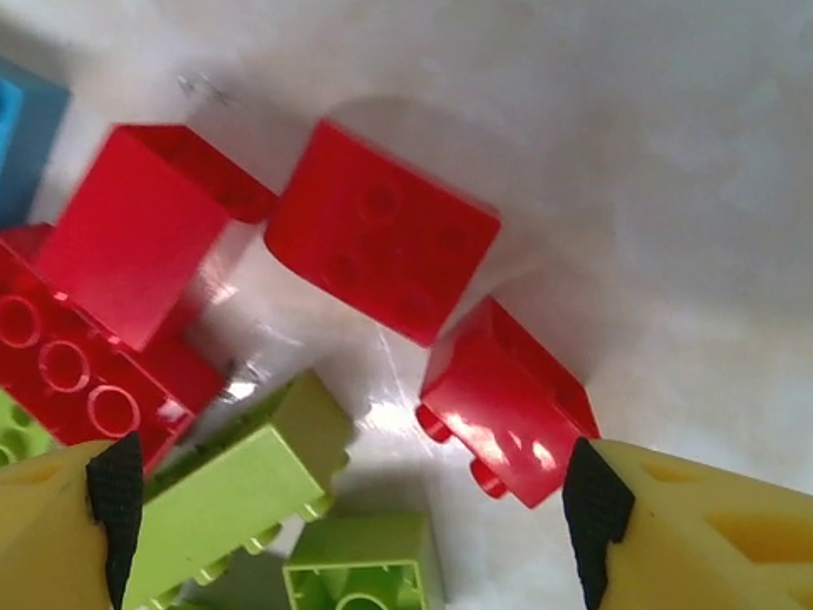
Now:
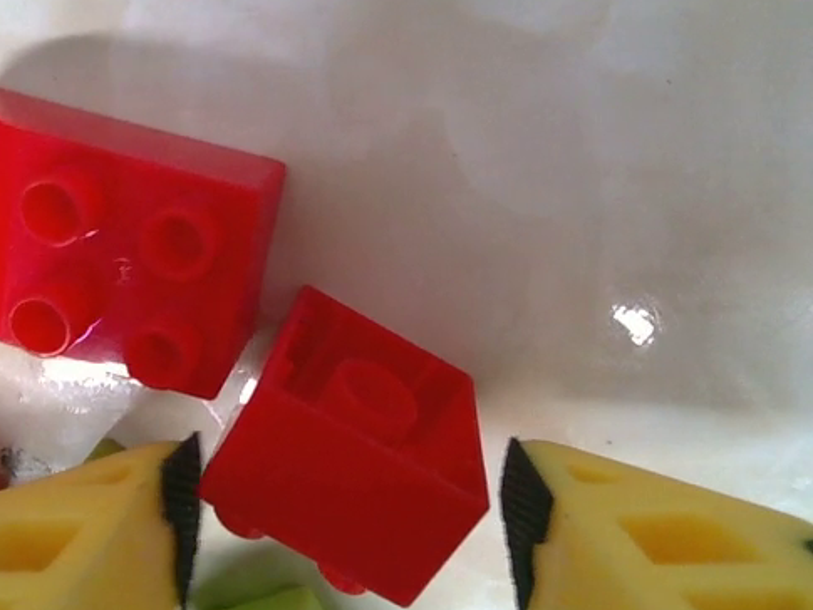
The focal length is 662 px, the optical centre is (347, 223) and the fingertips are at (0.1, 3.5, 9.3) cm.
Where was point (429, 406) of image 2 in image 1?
[563, 390]
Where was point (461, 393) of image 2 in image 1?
[579, 392]
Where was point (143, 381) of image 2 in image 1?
[390, 322]
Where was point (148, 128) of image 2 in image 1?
[416, 165]
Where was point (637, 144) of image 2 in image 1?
[738, 255]
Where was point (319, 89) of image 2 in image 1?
[537, 169]
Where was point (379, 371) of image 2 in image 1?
[536, 357]
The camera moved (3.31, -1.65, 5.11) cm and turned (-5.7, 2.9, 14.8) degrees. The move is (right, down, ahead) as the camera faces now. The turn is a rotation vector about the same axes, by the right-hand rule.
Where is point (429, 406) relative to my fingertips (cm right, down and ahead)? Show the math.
Match in image 1: (563, 390)
Lens distortion: small
Without the rotation = (563, 390) rotated by (5.7, -2.9, -14.8) degrees = (550, 266)
Disparity in y = 266 - 406 = -140 px
Pixels from centre = 266 - 223 = 43 px
Depth = (focal length * move down - pixels from centre * move ahead) / disparity = (662 * (-1.65) - 43 * 5.11) / (-140) = (-1092.3 - 219.73) / (-140) = -1312.03 / (-140) = 9.4 cm
Right of the camera = (x - centre x) * depth / focal length = (429 - 347) * 9.4 / 662 = 1.2 cm
Down from the camera = (y - centre y) * depth / focal length = (406 - 223) * 9.4 / 662 = 2.6 cm
Offset = (right, down, depth) - fingertips = (1.2, 2.6, 9.4) - (0.1, 3.5, 9.3) = (1.1, -0.9, 0.1) cm
Between the fingers? yes
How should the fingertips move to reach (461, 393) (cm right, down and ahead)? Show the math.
Match in image 1: (579, 392)
Lens distortion: small
Without the rotation = (579, 392) rotated by (5.7, -2.9, -14.8) degrees = (565, 264)
Disparity in y = 264 - 393 = -129 px
Pixels from centre = 264 - 223 = 41 px
Depth = (focal length * move down - pixels from centre * move ahead) / disparity = (662 * (-1.65) - 41 * 5.11) / (-129) = (-1092.3 - 209.51) / (-129) = -1301.81 / (-129) = 10.1 cm
Right of the camera = (x - centre x) * depth / focal length = (461 - 347) * 10.1 / 662 = 1.7 cm
Down from the camera = (y - centre y) * depth / focal length = (393 - 223) * 10.1 / 662 = 2.6 cm
Offset = (right, down, depth) - fingertips = (1.7, 2.6, 10.1) - (0.1, 3.5, 9.3) = (1.6, -0.9, 0.8) cm
Between the fingers? maybe
